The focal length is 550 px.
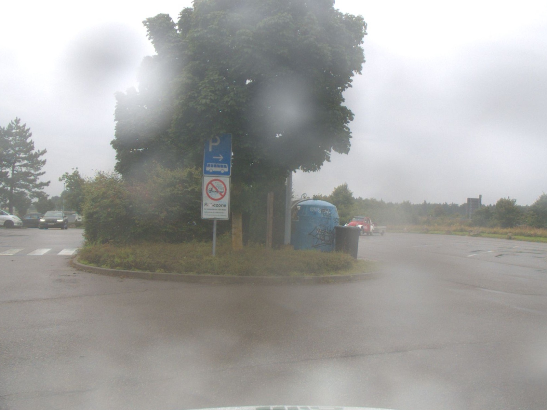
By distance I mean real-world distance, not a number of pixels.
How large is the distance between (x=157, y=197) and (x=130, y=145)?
6727 millimetres

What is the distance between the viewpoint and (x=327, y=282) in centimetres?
1121

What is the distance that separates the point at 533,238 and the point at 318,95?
151ft

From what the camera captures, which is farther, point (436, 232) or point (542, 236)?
point (436, 232)

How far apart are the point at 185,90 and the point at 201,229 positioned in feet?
20.2

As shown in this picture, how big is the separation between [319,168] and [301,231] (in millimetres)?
3796

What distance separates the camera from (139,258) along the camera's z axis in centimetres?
1189

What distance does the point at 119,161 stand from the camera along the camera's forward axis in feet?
74.2

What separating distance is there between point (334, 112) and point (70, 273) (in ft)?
20.8

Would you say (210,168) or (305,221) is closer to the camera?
(210,168)

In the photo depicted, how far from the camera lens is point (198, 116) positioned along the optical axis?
11713mm

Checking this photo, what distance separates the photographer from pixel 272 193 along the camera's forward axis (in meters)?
16.6

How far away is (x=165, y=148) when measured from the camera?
21.4 meters

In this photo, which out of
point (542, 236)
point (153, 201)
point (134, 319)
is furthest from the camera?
point (542, 236)

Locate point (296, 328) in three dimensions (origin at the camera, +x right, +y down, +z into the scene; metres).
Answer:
(0.29, 1.48, 6.95)

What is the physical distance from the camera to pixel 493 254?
78.8 feet

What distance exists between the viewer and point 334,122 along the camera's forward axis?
11463 mm

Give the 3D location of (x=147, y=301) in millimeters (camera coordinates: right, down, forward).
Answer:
(-1949, 1426, 8568)

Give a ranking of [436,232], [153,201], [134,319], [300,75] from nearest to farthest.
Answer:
[134,319] < [300,75] < [153,201] < [436,232]

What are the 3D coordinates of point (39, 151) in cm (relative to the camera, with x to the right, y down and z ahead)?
(-2937, -640, 6911)

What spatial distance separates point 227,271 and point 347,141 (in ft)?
12.4

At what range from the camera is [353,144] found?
12277 millimetres

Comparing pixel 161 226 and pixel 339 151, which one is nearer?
pixel 339 151
